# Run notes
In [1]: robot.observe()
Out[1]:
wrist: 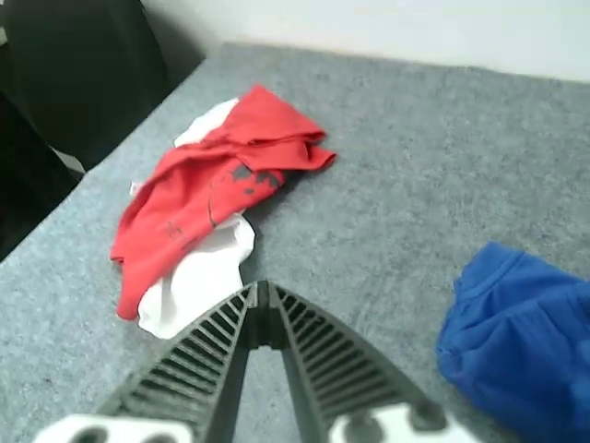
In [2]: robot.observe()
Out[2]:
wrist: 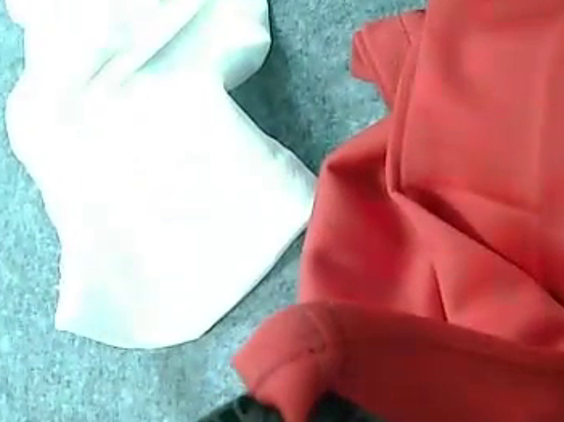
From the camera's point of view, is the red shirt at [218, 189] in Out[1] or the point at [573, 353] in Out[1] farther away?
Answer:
the red shirt at [218, 189] in Out[1]
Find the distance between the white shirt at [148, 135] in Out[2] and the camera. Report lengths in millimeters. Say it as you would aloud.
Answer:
two hundred forty-five millimetres
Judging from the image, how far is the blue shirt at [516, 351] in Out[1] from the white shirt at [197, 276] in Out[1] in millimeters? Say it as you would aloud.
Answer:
two hundred forty-eight millimetres
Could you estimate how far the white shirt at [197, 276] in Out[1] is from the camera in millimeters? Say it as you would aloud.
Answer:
three hundred fifty-nine millimetres
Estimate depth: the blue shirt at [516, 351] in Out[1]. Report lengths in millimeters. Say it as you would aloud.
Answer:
two hundred seventy-eight millimetres
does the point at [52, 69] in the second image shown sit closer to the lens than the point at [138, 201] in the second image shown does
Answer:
no
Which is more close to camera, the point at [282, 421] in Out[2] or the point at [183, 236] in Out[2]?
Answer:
the point at [282, 421] in Out[2]
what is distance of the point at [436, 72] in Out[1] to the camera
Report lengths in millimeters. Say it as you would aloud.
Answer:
five hundred sixteen millimetres
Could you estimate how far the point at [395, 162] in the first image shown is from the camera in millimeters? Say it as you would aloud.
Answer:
four hundred thirty-six millimetres
